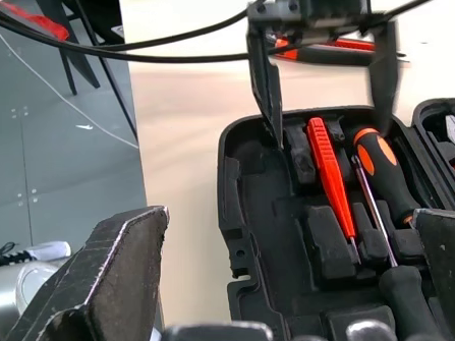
- the screwdriver handle at (382, 166) est. width: 23 mm
- camera-to-screwdriver handle at (382, 166) distance: 279 mm
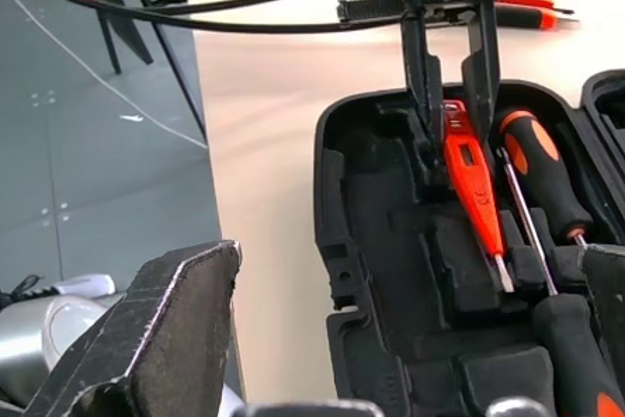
- camera-to-screwdriver handle at (535, 155) distance: 283 mm
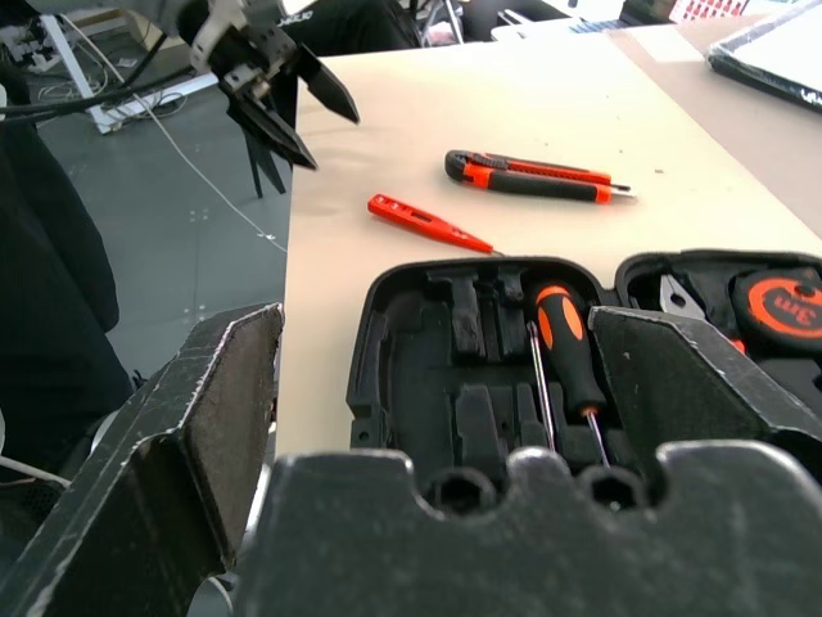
- camera-to-tape measure at (777, 302) distance: 285 mm
